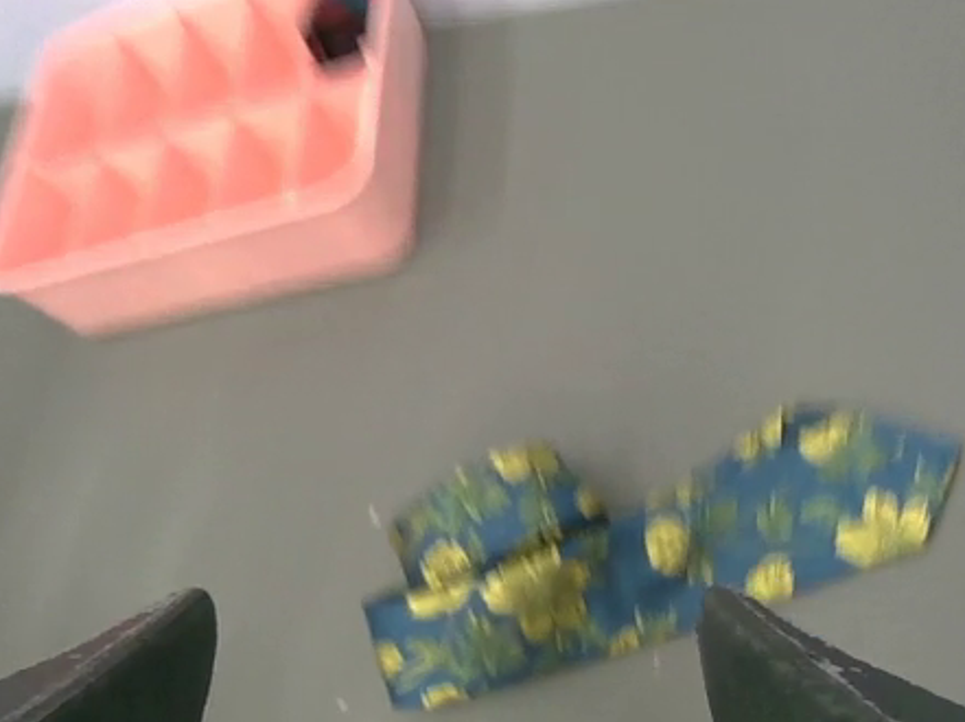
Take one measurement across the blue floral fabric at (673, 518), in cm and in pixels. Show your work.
Real size ~ 28.6 cm
Opposite edges: (366, 608), (948, 439)
Size in the image = sqrt((948 - 366)**2 + (608 - 439)**2) = 606 px
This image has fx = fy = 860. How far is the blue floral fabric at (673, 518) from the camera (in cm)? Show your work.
Depth = focal length * real size / size in the image = 860 * 28.6 / 606 = 40.6 cm
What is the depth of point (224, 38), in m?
0.65
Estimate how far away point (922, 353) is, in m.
0.42
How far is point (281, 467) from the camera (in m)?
0.54
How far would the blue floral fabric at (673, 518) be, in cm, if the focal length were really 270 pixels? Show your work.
Depth = focal length * real size / size in the image = 270 * 28.6 / 606 = 12.7 cm
